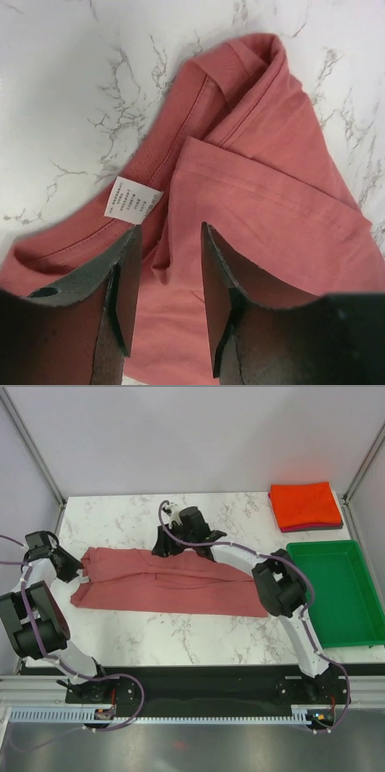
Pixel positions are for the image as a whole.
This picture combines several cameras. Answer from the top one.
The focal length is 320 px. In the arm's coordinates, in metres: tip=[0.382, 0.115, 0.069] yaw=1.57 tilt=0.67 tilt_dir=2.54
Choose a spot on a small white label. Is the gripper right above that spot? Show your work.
Small white label: pixel (132, 198)
Where the gripper would land: (134, 197)
Error right in the image ≈ -0.001 m
Error up in the image ≈ -0.001 m
Image right, in the arm's axes = (cos(yaw), sin(yaw)) = (cos(1.57), sin(1.57)) = (0.001, 1.000)
Image up, in the arm's axes = (-sin(yaw), cos(yaw)) = (-1.000, 0.001)
Move = error right × image right + error up × image up = -0.001 × (0.001, 1.000) + (-0.001) × (-1.000, 0.001) = (0.001, -0.001) m
Target = tip + move = (0.382, 0.115) + (0.001, -0.001) = (0.383, 0.114) m
Length of the move = √(0.001² + (-0.001)²) = 0.001 m
Lined up (within 0.02 m)? 0.001 < 0.02, so yes
